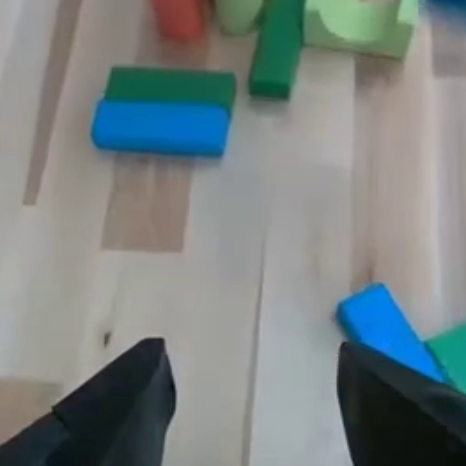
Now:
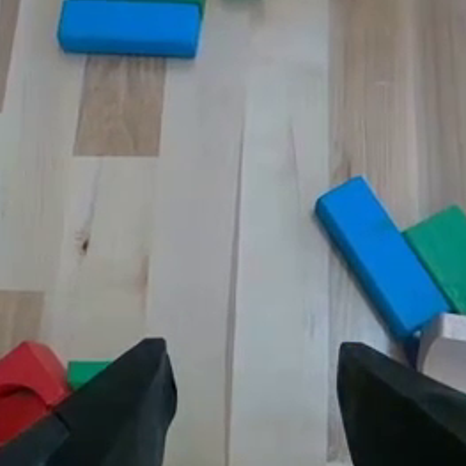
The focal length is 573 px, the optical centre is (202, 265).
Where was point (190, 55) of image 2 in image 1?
[217, 155]
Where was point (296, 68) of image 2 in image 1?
[321, 170]
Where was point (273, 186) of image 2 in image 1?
[295, 288]
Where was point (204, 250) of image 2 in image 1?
[223, 350]
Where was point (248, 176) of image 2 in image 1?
[270, 276]
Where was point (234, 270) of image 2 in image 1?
[253, 372]
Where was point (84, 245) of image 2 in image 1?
[105, 338]
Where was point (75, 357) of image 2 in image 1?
hidden
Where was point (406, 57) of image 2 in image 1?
[430, 163]
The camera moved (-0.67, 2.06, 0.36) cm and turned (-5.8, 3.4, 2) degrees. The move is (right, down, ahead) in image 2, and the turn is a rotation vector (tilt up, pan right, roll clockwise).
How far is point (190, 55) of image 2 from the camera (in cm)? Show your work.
Match in image 1: (217, 155)
Lens distortion: small
With the camera's turn undone = (217, 155) rotated by (5.8, -3.4, -2) degrees = (178, 94)
Disparity in y = 94 - 55 = 39 px
Pixels from centre = 94 - 265 = -171 px
Depth = (focal length * move down - pixels from centre * move ahead) / disparity = (573 * 2.06 - (-171) * 0.36) / 39 = (1180.38 - (-61.56)) / 39 = 1241.94 / 39 = 31.8 cm
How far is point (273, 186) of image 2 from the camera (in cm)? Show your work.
Match in image 1: (295, 288)
Lens distortion: small
With the camera's turn undone = (295, 288) rotated by (5.8, -3.4, -2) degrees = (260, 227)
Disparity in y = 227 - 186 = 41 px
Pixels from centre = 227 - 265 = -38 px
Depth = (focal length * move down - pixels from centre * move ahead) / disparity = (573 * 2.06 - (-38) * 0.36) / 41 = (1180.38 - (-13.68)) / 41 = 1194.06 / 41 = 29.1 cm
